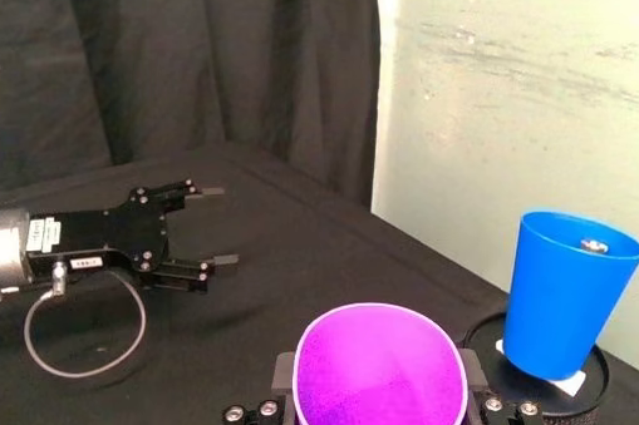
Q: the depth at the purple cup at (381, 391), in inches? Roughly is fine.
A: 7 inches.
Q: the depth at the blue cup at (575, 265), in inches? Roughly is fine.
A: 10 inches.
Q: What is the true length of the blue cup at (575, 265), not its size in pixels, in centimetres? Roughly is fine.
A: 9 centimetres.
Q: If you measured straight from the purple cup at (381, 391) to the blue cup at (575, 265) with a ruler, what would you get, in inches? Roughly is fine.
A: 5 inches.
